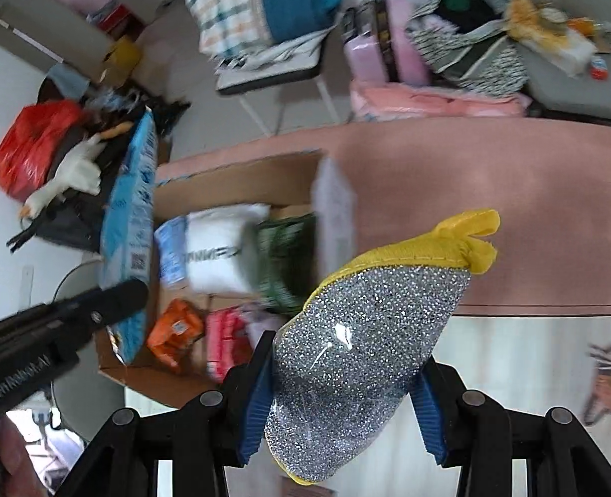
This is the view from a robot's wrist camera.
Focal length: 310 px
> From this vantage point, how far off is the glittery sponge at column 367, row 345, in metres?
The camera is 0.097 metres from the glittery sponge at column 367, row 345.
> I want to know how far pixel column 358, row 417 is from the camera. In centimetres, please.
10.0 centimetres or so.
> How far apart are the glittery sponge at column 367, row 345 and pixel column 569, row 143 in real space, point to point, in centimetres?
~38.9 centimetres
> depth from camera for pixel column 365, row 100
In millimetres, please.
827 millimetres.
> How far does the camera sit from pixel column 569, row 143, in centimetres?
26.7 centimetres, roughly.
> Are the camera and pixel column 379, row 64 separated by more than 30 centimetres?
yep
